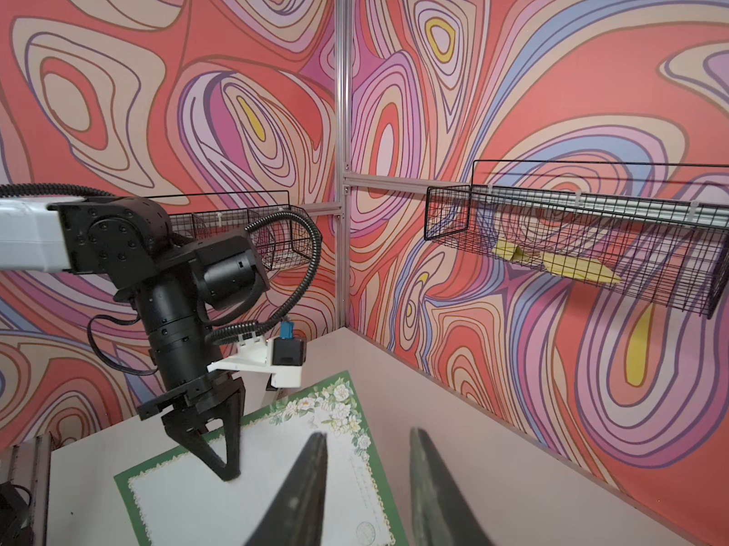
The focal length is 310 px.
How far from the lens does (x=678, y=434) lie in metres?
0.49

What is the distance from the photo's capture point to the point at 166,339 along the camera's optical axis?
304mm

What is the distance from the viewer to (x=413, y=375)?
804 millimetres

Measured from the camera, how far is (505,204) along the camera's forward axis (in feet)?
1.98

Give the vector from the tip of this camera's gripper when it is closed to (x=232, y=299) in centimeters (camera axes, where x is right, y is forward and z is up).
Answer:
(-14.3, 23.4, 2.5)

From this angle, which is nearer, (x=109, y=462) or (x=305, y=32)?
(x=109, y=462)

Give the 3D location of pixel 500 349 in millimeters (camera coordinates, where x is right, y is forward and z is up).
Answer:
(307, 684, -161)

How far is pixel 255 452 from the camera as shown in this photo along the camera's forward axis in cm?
32.0

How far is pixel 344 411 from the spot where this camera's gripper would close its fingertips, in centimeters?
24.5

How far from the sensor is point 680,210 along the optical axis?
1.311ft

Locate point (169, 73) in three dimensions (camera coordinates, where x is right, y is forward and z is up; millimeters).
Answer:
(-381, 606, 364)

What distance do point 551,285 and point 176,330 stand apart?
0.62 metres

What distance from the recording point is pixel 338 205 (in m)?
0.92

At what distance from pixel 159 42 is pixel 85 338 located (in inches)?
21.87

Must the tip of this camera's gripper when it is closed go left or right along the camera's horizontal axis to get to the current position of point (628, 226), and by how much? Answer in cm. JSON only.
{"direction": "right", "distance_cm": 41.8}

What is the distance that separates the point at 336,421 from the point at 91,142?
630 millimetres

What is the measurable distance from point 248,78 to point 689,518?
1.14 meters

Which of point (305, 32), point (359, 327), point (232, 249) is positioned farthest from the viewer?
point (359, 327)

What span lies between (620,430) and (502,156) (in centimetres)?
51.8

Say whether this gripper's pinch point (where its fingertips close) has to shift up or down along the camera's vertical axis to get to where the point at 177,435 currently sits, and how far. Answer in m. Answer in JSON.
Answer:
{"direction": "down", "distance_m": 0.096}

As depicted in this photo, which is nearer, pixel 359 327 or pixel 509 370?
pixel 509 370

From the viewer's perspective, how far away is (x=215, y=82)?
2.164 ft

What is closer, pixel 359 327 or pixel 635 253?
pixel 635 253

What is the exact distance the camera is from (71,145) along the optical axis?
54.1cm

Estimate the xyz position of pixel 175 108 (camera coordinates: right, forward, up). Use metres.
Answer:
(-0.380, 0.625, 0.309)

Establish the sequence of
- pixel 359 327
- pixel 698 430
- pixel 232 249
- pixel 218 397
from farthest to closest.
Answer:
1. pixel 359 327
2. pixel 698 430
3. pixel 232 249
4. pixel 218 397

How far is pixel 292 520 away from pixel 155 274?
29.7 cm
